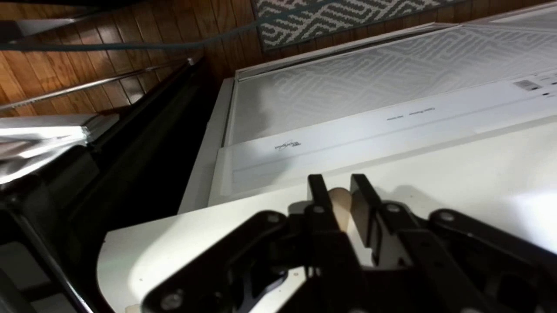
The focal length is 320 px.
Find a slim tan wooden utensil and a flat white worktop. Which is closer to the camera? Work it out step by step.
Slim tan wooden utensil: pixel (341, 207), depth ≈ 17.7 cm
Flat white worktop: pixel (183, 238), depth ≈ 19.8 cm
Comparison: 17.7 < 19.8
Closer to the camera: slim tan wooden utensil
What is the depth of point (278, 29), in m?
0.993
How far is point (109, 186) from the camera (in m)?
0.281
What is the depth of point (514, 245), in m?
0.103
